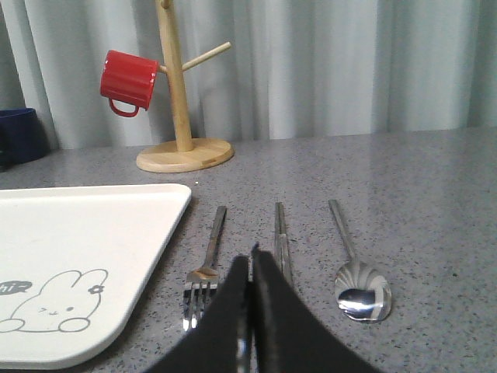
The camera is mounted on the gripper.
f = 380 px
From the hand's current position, the fork near <208, 257> is to the left.
In this image, the depth of the spoon near <353, 265> is roughly 11 in.
The lateral correction needed for the spoon near <353, 265> is to the right.
